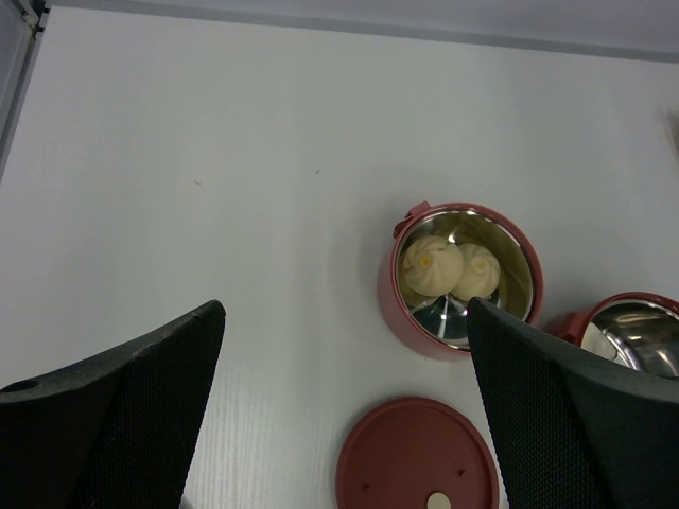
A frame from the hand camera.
Advance the TCP 30cm along its approach direction: would it remain short of the bowl at (439,318)?
[a] No
[b] Yes
Answer:
[a]
Where does the bowl at (439,318) sit laterally compared with the fingertips?
[a] left 9.7cm
[b] right 9.7cm
Answer:
[b]
How far apart are the jaw tips and the red lid?
[a] 41.3cm
[b] 28.5cm
[c] 59.7cm
[d] 19.7cm
Answer:
[b]
